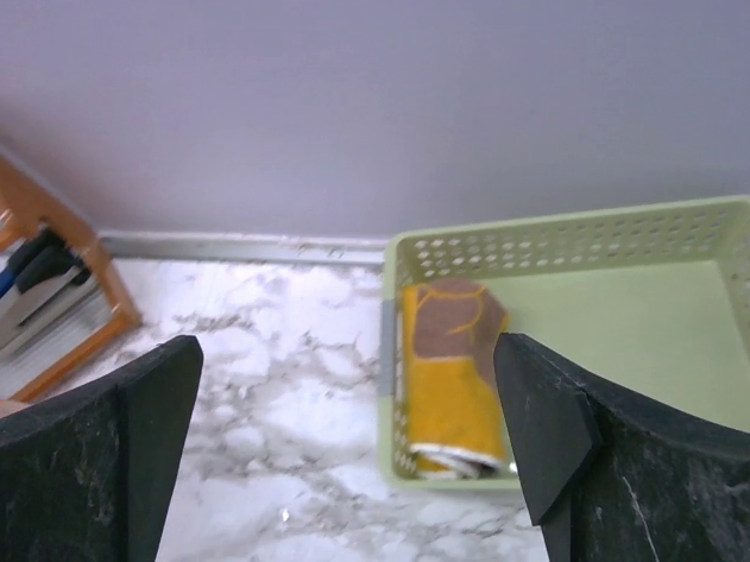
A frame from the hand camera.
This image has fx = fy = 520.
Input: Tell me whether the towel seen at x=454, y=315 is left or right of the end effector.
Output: Right, I think.
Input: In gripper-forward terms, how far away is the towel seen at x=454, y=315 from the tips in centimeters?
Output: The towel seen at x=454, y=315: 15.8 centimetres.
